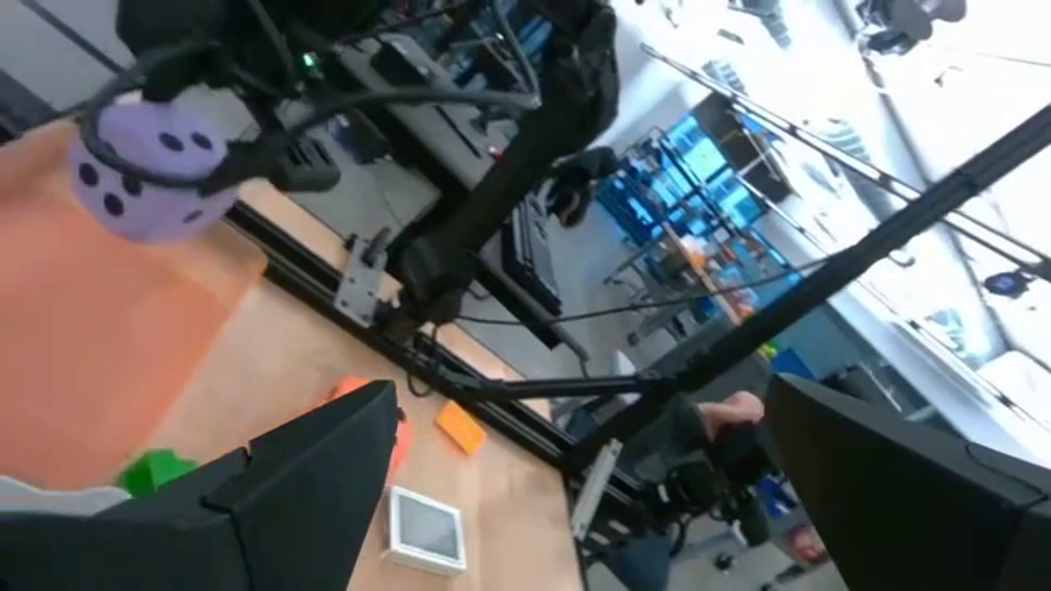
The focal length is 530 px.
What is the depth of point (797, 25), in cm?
404.7
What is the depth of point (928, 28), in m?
2.11
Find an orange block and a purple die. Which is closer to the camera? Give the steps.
Orange block: pixel (457, 424), depth ~ 68.1 cm
Purple die: pixel (158, 133), depth ~ 37.1 cm
Compare the depths: 37.1 < 68.1
Closer to the camera: purple die
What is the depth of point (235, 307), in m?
0.51
